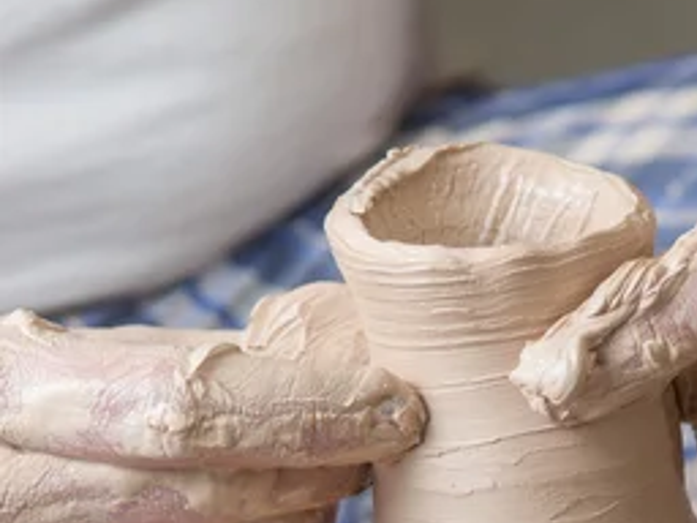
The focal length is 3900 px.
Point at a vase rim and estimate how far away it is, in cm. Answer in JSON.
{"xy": [475, 238], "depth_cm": 110.3}
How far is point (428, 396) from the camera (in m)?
1.061
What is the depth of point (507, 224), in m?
1.101
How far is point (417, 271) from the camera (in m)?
1.039
